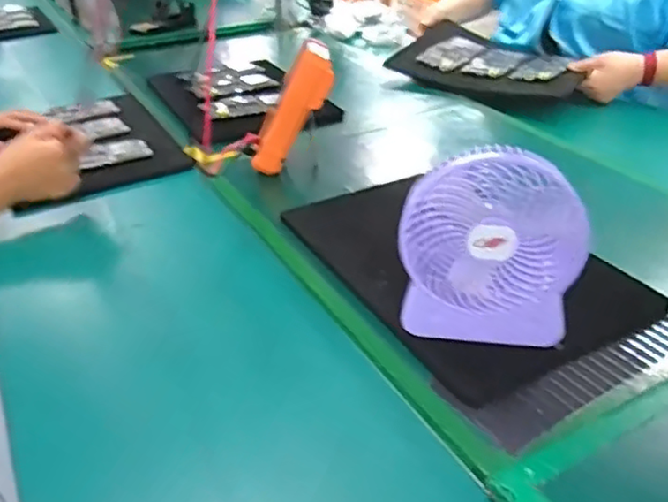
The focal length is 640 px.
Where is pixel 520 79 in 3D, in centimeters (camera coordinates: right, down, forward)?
(32.1, -29.7, 110.0)

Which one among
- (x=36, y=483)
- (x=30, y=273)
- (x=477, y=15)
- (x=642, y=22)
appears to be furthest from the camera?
(x=477, y=15)

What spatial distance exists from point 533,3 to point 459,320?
3.000ft

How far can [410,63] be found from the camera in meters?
1.178

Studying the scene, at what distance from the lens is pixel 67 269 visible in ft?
2.341

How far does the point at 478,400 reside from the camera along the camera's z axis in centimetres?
51.7

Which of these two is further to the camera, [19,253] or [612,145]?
[612,145]

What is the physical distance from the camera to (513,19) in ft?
4.209

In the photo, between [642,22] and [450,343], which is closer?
[450,343]

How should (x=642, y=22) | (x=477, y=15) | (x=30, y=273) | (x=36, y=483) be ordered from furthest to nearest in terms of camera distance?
(x=477, y=15), (x=642, y=22), (x=30, y=273), (x=36, y=483)

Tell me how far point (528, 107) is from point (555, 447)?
811 mm

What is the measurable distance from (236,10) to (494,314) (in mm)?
1720

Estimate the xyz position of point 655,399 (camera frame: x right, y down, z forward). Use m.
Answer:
(0.254, 0.117, 0.519)

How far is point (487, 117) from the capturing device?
116.1 cm

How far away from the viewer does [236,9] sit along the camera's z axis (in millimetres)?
1987

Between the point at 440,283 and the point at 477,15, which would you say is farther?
the point at 477,15

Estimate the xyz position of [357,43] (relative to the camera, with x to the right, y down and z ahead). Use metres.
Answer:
(0.053, -0.465, 1.418)

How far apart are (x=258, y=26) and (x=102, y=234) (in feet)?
3.065

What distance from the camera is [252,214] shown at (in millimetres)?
754

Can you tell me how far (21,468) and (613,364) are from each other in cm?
50.7

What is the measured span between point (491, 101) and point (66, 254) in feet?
2.550

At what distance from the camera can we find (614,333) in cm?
58.7

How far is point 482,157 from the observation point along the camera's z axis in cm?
49.3
